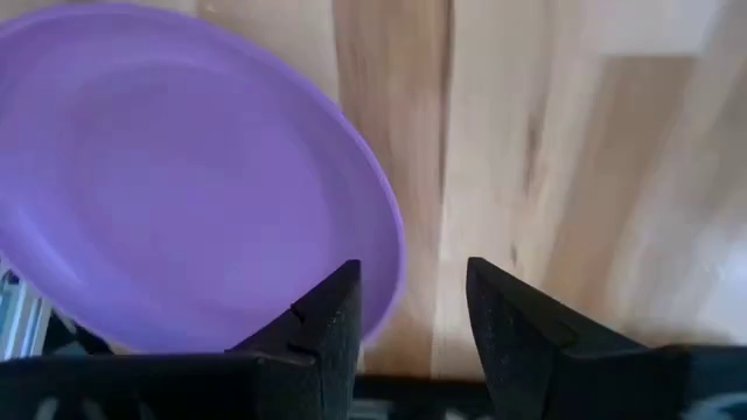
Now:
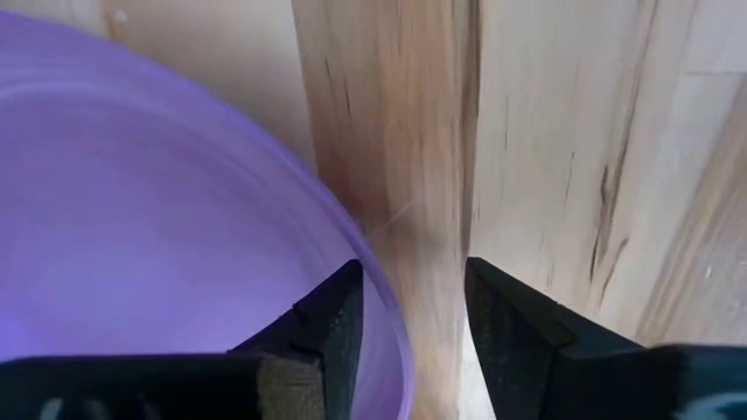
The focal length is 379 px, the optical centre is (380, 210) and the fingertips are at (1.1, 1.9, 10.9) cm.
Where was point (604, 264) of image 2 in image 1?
[534, 183]
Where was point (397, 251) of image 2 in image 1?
[396, 182]
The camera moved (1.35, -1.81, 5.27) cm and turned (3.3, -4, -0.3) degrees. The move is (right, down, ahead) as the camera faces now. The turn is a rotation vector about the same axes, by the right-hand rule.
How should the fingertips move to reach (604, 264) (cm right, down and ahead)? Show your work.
In image 1: (534, 183)
Lens distortion: small
With the camera's turn undone = (534, 183) rotated by (-3.3, 4, 0.3) degrees = (565, 205)
Disparity in y = 205 - 264 = -59 px
Pixels from centre = 205 - 210 = -5 px
Depth = (focal length * move down - pixels from centre * move ahead) / disparity = (379 * (-1.81) - (-5) * 5.27) / (-59) = (-685.99 - (-26.35)) / (-59) = -659.64 / (-59) = 11.2 cm
Right of the camera = (x - centre x) * depth / focal length = (604 - 380) * 11.2 / 379 = 6.6 cm
Down from the camera = (y - centre y) * depth / focal length = (264 - 210) * 11.2 / 379 = 1.6 cm
From the fingertips = (right, down, depth) - fingertips = (6.6, 1.6, 11.2) - (1.1, 1.9, 10.9) = (5.5, -0.3, 0.3) cm
If I closed now, would that point be between the fingertips? no
